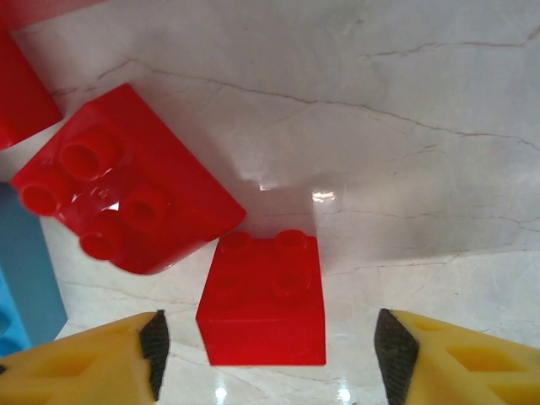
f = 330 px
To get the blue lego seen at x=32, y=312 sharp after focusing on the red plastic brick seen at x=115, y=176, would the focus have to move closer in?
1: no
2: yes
1
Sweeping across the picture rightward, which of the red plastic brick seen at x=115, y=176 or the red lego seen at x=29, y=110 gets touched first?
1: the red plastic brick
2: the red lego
2
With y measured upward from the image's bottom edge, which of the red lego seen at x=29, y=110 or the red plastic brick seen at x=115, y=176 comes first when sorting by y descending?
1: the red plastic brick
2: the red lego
2
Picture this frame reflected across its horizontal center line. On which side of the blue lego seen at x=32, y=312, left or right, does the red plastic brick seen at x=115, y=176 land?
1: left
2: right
2
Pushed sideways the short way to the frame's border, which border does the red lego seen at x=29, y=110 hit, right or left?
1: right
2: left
2
